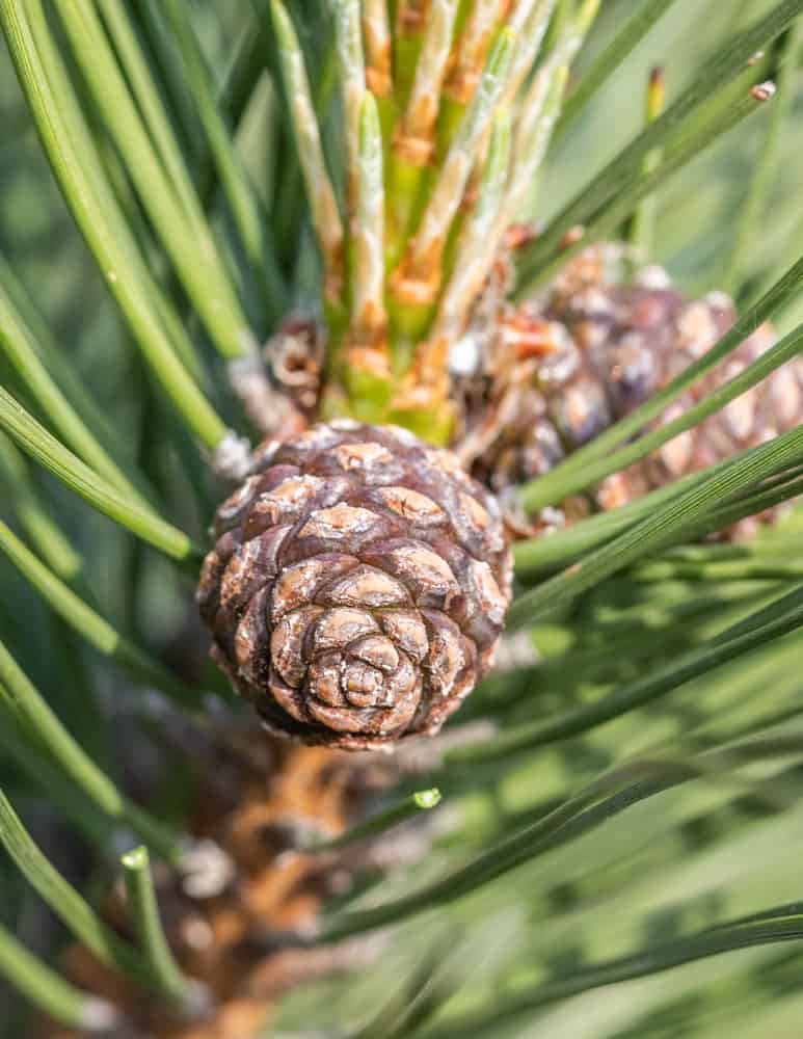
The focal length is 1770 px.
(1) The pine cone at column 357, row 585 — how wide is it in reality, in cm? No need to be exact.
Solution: 2 centimeters
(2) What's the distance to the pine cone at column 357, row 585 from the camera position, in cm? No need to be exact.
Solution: 12 centimeters
